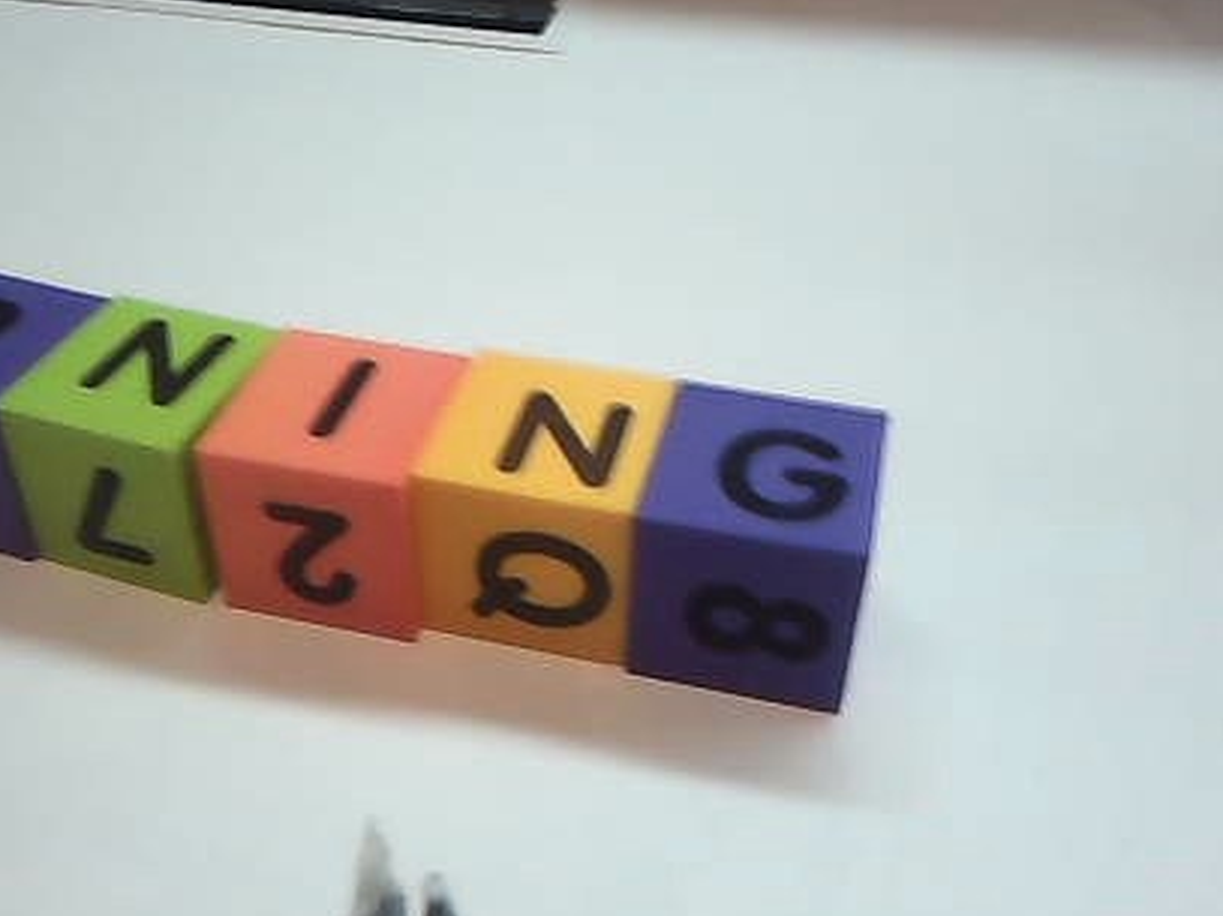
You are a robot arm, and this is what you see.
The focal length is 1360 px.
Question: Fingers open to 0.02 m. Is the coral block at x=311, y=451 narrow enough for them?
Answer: no

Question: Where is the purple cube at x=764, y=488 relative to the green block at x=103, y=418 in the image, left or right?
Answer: right

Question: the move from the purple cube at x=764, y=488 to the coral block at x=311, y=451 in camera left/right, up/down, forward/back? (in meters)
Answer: left 0.101 m / up 0.008 m / forward 0.010 m

